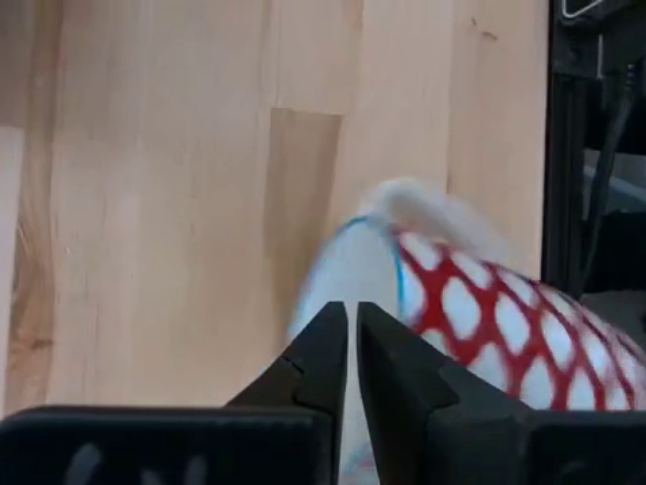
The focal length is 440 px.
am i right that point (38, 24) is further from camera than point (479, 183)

No.

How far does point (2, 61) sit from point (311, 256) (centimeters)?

14.2cm.

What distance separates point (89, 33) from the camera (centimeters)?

17.0cm.

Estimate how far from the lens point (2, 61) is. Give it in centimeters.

16.3cm.

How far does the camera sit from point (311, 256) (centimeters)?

18.8cm.

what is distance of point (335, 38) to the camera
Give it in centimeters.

19.2cm.

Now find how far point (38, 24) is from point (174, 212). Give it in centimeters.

8.8cm.

